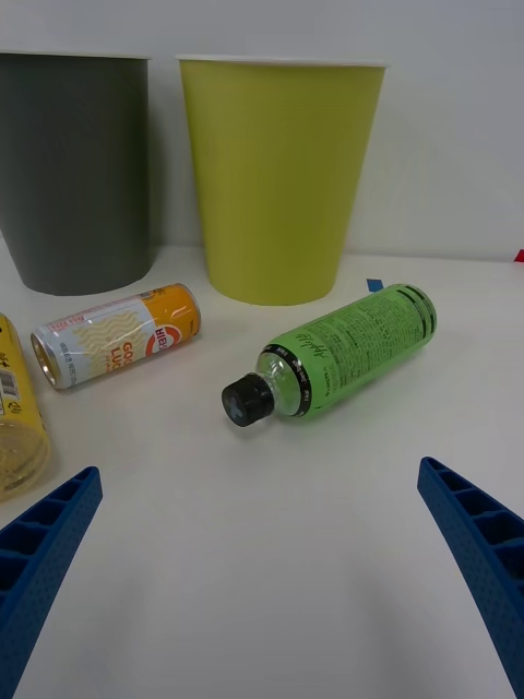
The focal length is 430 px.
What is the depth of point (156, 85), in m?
0.506
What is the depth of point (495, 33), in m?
0.463
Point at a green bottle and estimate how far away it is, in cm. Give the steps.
Location: (347, 351)
Edge pixels: (309, 322), (349, 394)
Apparent size = √((349 - 309)² + (394 - 322)²) = 82 px
True size ≈ 6.0 cm
Distance from the camera = focal length · true size / apparent size = 430 · 6.0 / 82 = 31.5 cm
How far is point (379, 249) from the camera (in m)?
0.617
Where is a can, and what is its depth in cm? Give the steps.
Location: (116, 336)
Edge pixels: (39, 363), (197, 304)
Apparent size = √((197 - 39)² + (363 - 304)²) = 169 px
True size ≈ 13.7 cm
Distance from the camera = focal length · true size / apparent size = 430 · 13.7 / 169 = 34.9 cm
